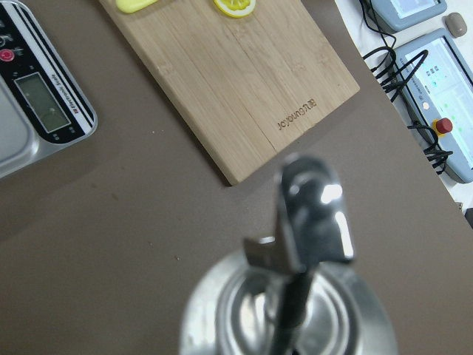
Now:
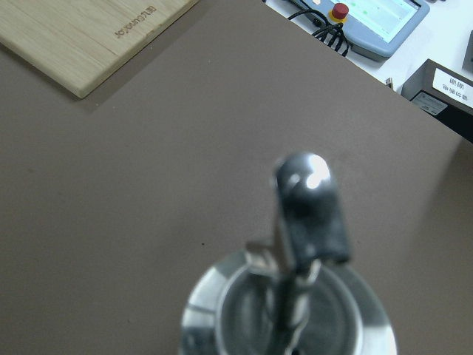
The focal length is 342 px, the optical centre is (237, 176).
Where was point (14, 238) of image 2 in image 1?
[153, 331]
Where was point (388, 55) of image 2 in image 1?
[467, 181]
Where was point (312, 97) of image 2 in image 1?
[418, 232]
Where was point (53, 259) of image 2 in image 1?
out of view
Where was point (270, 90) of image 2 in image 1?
[387, 216]
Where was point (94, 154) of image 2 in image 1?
[234, 252]
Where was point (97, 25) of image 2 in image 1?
[264, 109]
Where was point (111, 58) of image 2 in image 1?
[270, 153]
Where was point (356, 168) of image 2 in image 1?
[436, 316]
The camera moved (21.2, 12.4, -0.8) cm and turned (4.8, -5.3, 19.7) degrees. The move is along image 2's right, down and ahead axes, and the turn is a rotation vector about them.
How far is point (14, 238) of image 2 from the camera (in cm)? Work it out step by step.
Same point in image 1: (153, 331)
Lens distortion: small
Without the rotation = (153, 331) rotated by (-4.8, 5.3, -19.7) degrees = (246, 379)
Parallax in x = 246 - 14 = 232 px
Pixels from centre = 246 - 237 = 9 px
Depth = (focal length × move right - pixels from centre × move ahead) / parallax = (342 × 21.2 - 9 × (-0.8)) / 232 = (7250.4 - (-7.2)) / 232 = 7257.6 / 232 = 31.3 cm
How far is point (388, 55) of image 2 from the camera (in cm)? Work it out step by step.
Same point in image 1: (467, 181)
Lens distortion: small
Without the rotation = (467, 181) rotated by (-4.8, 5.3, -19.7) degrees = (506, 122)
Parallax in x = 506 - 388 = 118 px
Pixels from centre = 506 - 237 = 269 px
Depth = (focal length × move right - pixels from centre × move ahead) / parallax = (342 × 21.2 - 269 × (-0.8)) / 118 = (7250.4 - (-215.2)) / 118 = 7465.6 / 118 = 63.3 cm
